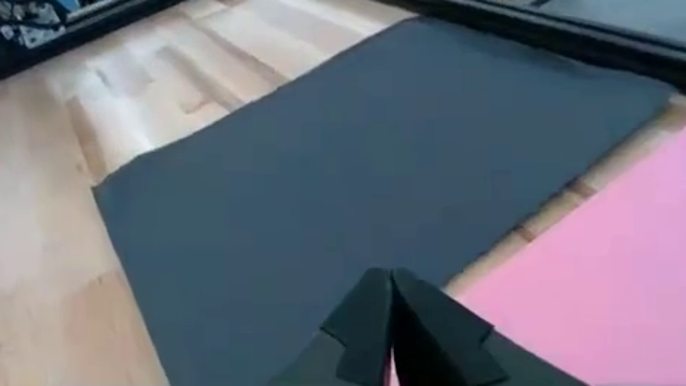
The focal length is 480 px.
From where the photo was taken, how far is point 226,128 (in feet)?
1.213

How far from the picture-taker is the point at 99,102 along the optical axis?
0.471m

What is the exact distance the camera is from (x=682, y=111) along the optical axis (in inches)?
10.39

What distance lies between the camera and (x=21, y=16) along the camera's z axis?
60.2cm

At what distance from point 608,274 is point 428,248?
0.258ft

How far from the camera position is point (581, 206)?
0.229m

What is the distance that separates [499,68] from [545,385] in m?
0.319

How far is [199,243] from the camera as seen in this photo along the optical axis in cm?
27.4

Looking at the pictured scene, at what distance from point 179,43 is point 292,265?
0.399 m

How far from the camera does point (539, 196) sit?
9.48 inches

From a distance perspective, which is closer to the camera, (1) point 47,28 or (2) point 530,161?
(2) point 530,161

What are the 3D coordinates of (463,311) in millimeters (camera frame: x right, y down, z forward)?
(21, 20, 80)

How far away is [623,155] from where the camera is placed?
0.249 meters

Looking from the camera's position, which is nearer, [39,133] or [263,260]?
[263,260]

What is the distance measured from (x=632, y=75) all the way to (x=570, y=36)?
55 mm

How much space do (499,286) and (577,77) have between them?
0.178m

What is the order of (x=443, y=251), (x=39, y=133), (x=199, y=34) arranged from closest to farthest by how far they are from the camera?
(x=443, y=251), (x=39, y=133), (x=199, y=34)

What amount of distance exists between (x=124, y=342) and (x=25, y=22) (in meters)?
0.551

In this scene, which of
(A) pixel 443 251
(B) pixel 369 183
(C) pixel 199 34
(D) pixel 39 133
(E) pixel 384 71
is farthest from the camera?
(C) pixel 199 34

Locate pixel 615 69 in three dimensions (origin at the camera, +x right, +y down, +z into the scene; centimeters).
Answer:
(17.5, -7.9, 30.7)

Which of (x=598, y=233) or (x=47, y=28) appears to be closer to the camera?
(x=598, y=233)

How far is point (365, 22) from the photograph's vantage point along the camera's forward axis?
1.510 feet

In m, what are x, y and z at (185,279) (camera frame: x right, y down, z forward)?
(-0.085, 0.046, 0.255)
